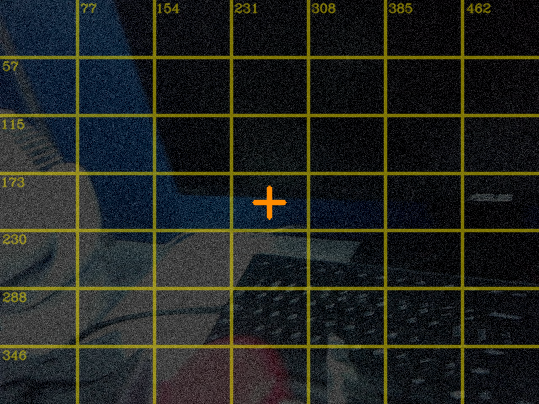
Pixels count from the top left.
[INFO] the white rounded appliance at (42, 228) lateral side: left
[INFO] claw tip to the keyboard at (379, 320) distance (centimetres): 29.6
